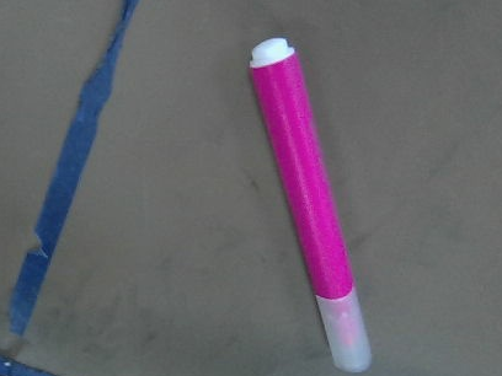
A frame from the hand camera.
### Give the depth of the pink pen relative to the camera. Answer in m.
around 0.188m

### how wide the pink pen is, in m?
around 0.015m

